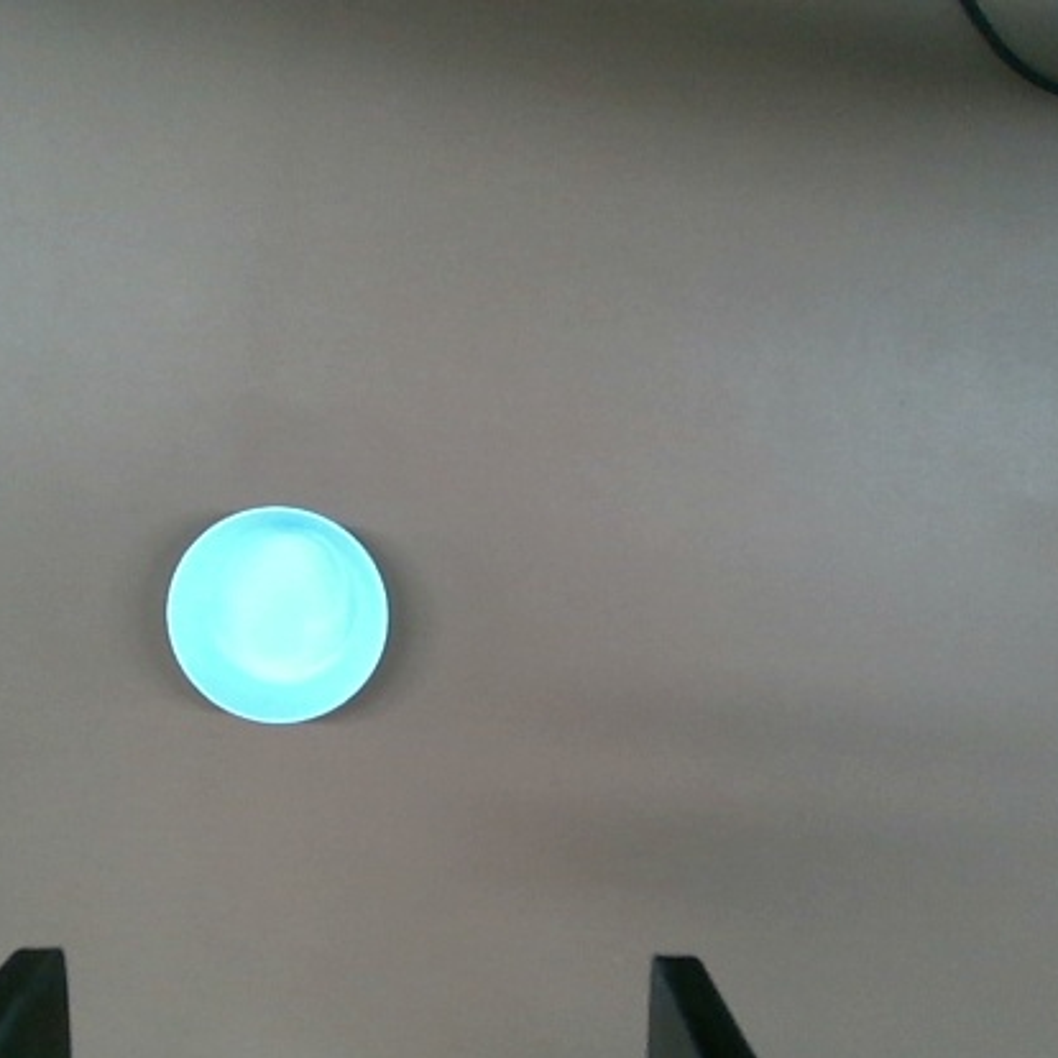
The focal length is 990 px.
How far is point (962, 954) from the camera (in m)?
0.641
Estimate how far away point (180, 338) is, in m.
0.550
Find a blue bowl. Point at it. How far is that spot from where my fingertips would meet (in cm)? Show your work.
Where the fingertips would meet: pixel (368, 977), depth ≈ 16.4 cm
Blue bowl: pixel (277, 601), depth ≈ 56.9 cm
Ahead = object depth - fingertip depth = 56.9 - 16.4 = 40.5 cm
Right of the fingertips ≈ -7.9 cm
Down from the fingertips ≈ -6.9 cm
Distance = sqrt(ahead^2 + right^2 + down^2) = sqrt(40.5^2 + (-7.9)^2 + (-6.9)^2) = 41.8 cm
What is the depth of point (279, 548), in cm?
56.3
